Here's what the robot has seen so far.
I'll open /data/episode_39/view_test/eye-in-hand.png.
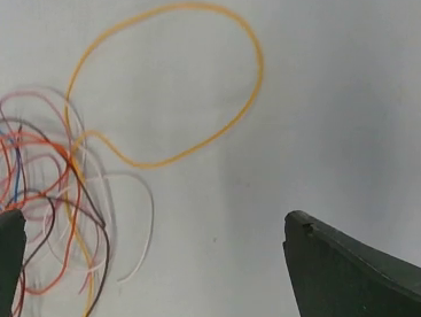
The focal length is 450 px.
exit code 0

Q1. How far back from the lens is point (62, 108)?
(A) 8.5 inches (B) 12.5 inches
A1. B

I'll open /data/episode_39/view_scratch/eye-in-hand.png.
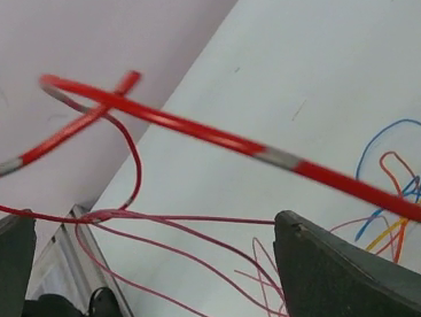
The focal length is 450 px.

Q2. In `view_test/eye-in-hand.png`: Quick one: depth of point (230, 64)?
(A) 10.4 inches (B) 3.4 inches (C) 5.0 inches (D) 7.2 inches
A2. A

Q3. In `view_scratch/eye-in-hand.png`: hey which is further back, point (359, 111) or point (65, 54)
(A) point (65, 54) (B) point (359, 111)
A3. A

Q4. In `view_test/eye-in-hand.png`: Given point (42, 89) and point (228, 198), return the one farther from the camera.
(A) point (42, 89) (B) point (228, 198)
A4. A

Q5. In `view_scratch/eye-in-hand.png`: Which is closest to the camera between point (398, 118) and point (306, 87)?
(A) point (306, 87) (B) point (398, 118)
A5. B

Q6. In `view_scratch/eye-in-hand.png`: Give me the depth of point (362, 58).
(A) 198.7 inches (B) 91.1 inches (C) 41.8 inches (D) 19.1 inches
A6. D

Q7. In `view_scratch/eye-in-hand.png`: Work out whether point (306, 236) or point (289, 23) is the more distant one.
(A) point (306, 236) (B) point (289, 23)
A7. B

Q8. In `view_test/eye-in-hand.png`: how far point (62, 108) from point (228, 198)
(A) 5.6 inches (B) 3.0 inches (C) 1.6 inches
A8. A

